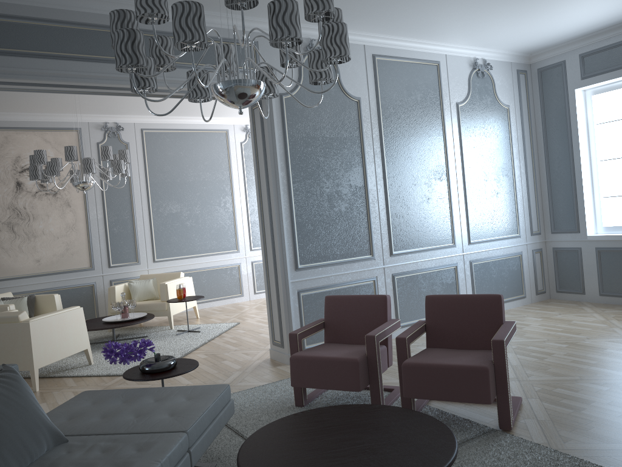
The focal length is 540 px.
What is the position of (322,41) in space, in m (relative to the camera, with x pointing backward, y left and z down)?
(-2.18, -0.05, -0.74)

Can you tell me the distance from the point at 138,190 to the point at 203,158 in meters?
1.05

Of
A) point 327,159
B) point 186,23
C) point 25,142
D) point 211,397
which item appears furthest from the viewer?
point 25,142

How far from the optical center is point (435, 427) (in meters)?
2.25

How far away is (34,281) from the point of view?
21.7 feet

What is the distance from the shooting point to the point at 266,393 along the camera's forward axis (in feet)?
11.8

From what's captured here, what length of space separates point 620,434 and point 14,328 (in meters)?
4.19

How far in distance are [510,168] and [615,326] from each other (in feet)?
6.43

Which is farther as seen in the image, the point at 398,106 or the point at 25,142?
the point at 25,142

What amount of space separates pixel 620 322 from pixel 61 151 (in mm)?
6495

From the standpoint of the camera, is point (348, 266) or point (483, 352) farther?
point (348, 266)

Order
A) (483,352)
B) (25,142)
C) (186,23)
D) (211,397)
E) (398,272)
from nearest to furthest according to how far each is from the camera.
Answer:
1. (186,23)
2. (211,397)
3. (483,352)
4. (398,272)
5. (25,142)

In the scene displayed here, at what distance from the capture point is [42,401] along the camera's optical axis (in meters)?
3.93

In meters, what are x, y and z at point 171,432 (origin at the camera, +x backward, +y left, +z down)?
(-2.13, 0.55, 0.82)

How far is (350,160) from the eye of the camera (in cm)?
470

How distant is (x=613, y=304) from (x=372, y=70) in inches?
135

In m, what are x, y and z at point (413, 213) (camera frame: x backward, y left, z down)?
(-5.07, -0.97, -0.10)

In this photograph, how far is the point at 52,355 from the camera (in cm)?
443

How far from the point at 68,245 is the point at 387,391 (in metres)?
4.99

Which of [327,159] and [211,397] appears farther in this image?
[327,159]

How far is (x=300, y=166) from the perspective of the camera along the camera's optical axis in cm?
443

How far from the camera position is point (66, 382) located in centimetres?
439

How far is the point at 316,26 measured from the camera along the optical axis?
4485 mm
